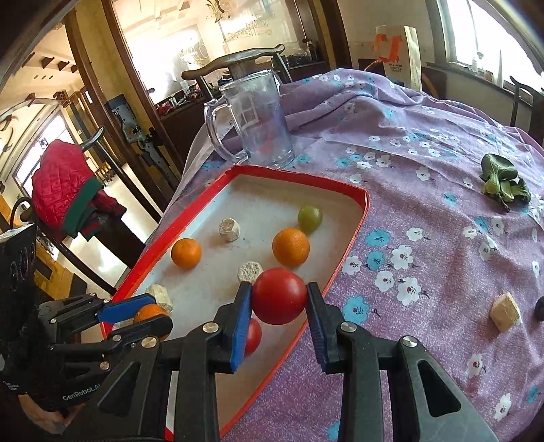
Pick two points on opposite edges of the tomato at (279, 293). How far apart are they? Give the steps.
Actual size ≈ 3.3 cm
Opposite edges: (277, 325), (281, 267)
Size in pixels = sqrt((281 - 277)^2 + (325 - 267)^2) = 58 px
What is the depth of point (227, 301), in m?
0.193
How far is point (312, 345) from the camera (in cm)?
14.9
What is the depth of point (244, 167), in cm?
29.1
